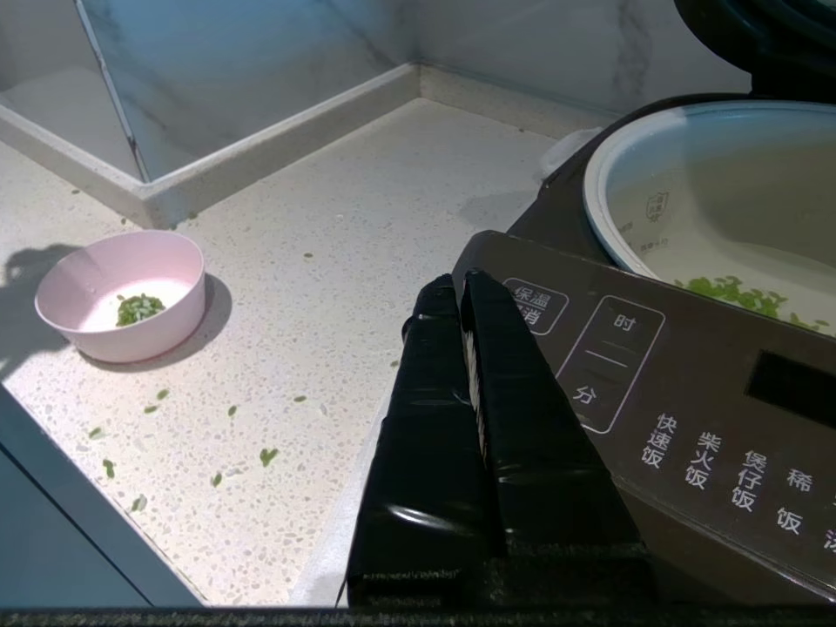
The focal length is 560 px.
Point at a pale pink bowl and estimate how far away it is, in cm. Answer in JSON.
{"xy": [146, 262], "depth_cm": 46.8}
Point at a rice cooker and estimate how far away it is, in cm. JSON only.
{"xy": [781, 197], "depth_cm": 35.4}
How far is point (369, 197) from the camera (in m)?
0.582
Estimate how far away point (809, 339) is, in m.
0.154
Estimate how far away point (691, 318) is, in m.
0.165
